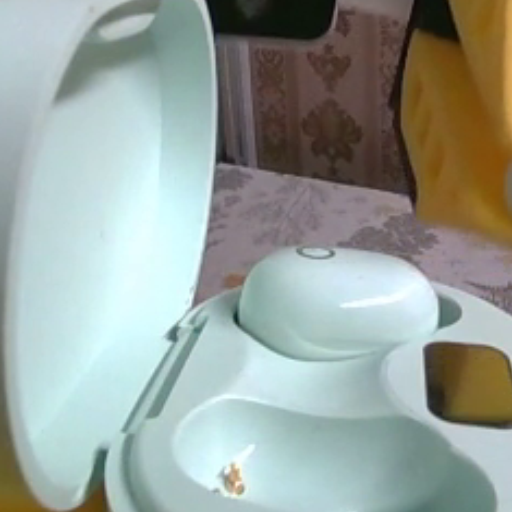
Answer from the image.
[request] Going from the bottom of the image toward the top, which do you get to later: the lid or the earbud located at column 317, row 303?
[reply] the lid
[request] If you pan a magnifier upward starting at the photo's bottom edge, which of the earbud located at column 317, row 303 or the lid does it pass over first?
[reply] the earbud
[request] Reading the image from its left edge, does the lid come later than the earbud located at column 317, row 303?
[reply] no
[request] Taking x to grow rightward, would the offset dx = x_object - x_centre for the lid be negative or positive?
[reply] negative
